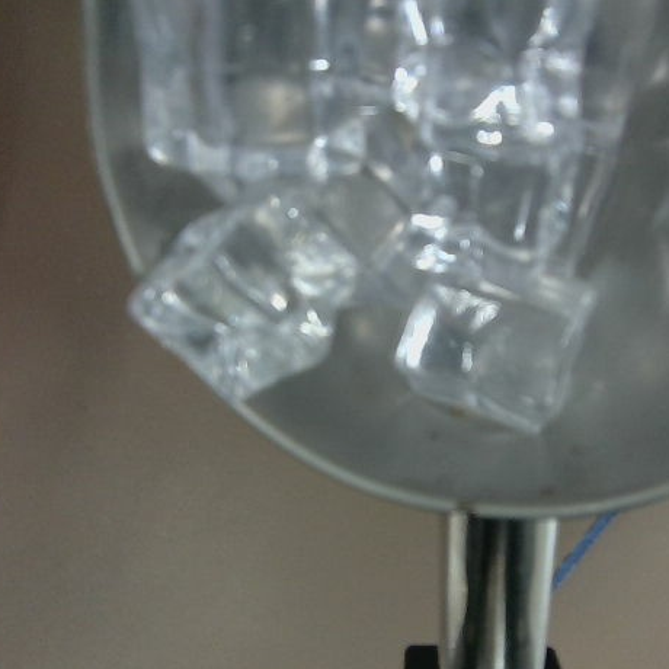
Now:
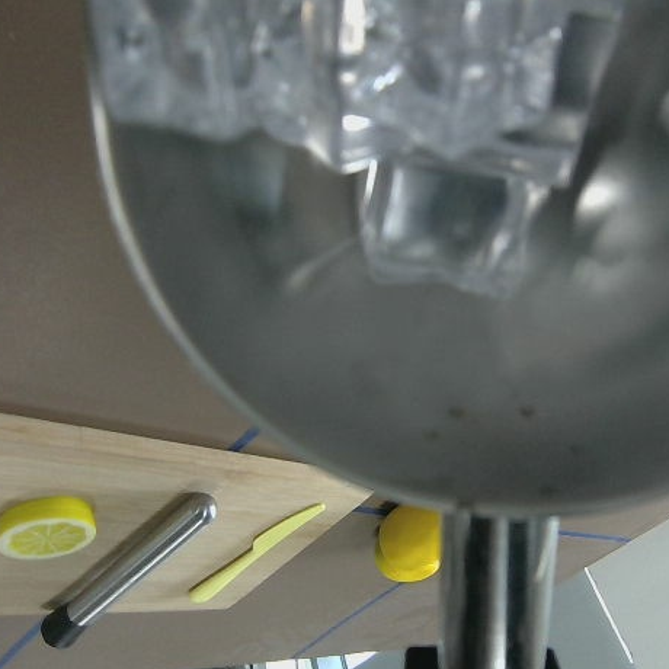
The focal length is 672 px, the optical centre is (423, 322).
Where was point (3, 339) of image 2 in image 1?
[216, 629]
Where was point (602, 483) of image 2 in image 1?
on the gripper
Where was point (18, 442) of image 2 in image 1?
out of view
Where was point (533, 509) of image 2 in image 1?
on the gripper
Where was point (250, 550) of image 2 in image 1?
out of view
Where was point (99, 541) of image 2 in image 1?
out of view
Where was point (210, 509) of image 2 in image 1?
out of view
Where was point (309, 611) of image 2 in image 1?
out of view
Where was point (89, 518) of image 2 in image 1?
out of view
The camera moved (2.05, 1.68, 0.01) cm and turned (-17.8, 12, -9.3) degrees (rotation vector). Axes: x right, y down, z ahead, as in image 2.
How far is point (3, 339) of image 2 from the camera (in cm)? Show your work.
Same point in image 1: (216, 629)
Lens distortion: small
Corrected for the turn = (216, 629) rotated by (17.8, -12, 9.3) degrees = (41, 371)
Parallax in x = 41 − 3 = 38 px
Pixels from centre = 41 − 423 = -382 px
Depth = (focal length × move right − pixels from centre × move ahead) / parallax = (672 × 2.05 − (-382) × 0.01) / 38 = (1377.6 − (-3.82)) / 38 = 1381.42 / 38 = 36.4 cm
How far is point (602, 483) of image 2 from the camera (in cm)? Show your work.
Same point in image 1: it moves with the camera, so can't triangulate
Estimated depth ≈ 10.4 cm
